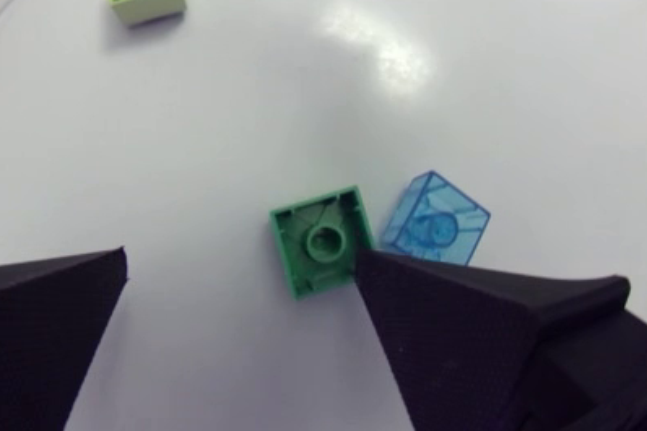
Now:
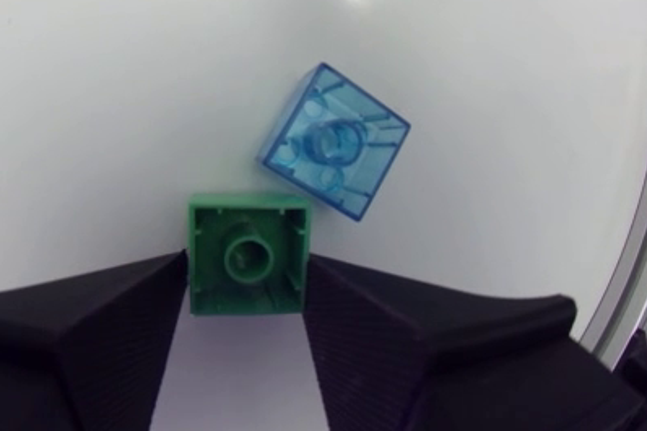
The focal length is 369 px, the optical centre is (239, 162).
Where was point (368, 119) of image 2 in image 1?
[458, 211]
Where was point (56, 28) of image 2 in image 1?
[212, 128]
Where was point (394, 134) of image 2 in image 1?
[478, 221]
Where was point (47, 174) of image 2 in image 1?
[201, 248]
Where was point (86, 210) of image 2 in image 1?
[234, 280]
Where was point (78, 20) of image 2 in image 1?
[233, 123]
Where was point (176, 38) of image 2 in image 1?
[314, 145]
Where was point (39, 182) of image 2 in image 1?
[192, 255]
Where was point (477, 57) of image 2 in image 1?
[537, 154]
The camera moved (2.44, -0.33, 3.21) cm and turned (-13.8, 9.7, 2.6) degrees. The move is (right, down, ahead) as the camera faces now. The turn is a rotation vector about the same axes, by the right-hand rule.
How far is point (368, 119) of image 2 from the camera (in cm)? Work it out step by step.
Match in image 1: (458, 211)
Lens distortion: too large to triangulate
Depth ≈ 9.7 cm
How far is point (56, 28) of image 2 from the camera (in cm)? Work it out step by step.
Match in image 1: (212, 128)
Lens distortion: too large to triangulate
Depth ≈ 10.7 cm
